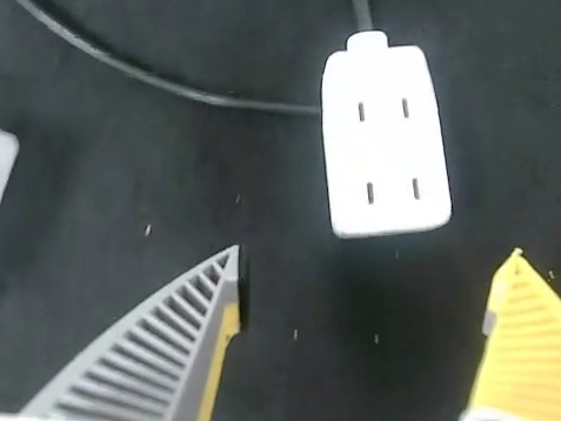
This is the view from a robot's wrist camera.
<question>From this vantage point, how far off is the white outlet socket at <385, 145>, in cm? Reply in plain English.</question>
<answer>About 14.4 cm from the camera.</answer>
<question>Confirm or deny: the white outlet socket at <385, 145> is wider than 2 cm.</question>
<answer>Yes</answer>
